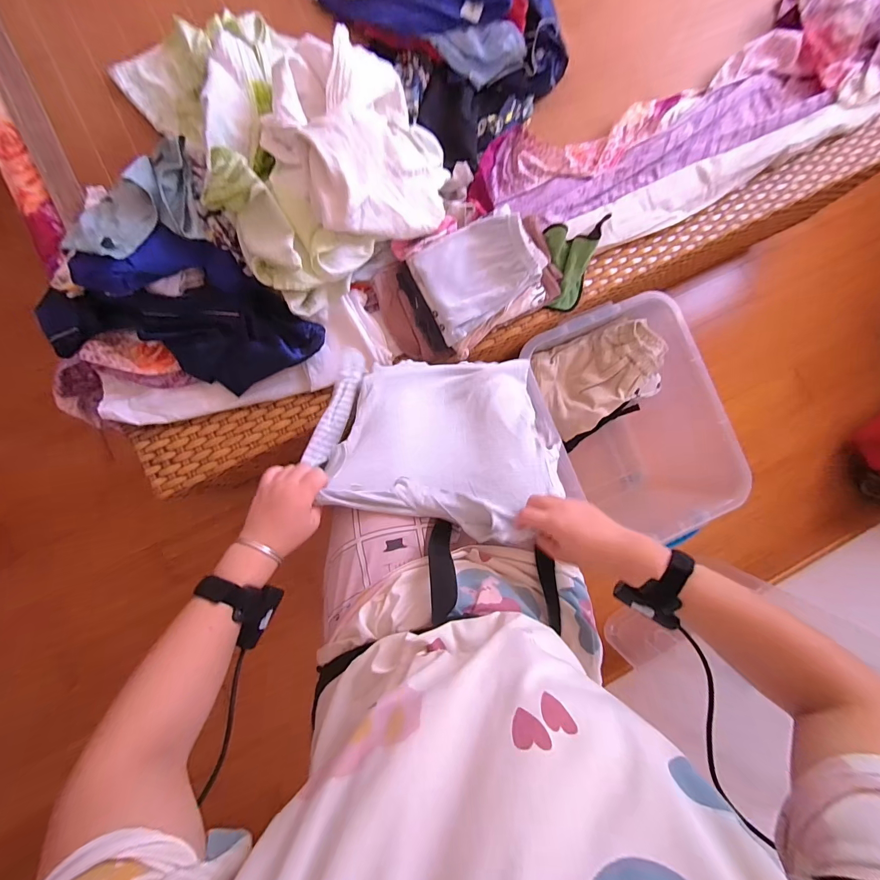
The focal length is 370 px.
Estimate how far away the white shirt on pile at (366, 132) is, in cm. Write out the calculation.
Opposite edges: (286, 51), (427, 235)
Actual span ≈ 36.2 cm
Span in the image = √((427 - 286)² + (235 - 51)²) = 232 px
Distance from the camera = focal length × actual span / span in the image = 370 × 36.2 / 232 = 57.7 cm
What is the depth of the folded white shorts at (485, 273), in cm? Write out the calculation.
Opposite edges: (435, 321), (545, 256)
Actual span ≈ 22.4 cm
Span in the image = √((545 - 435)² + (321 - 256)²) = 128 px
Distance from the camera = focal length × actual span / span in the image = 370 × 22.4 / 128 = 64.8 cm
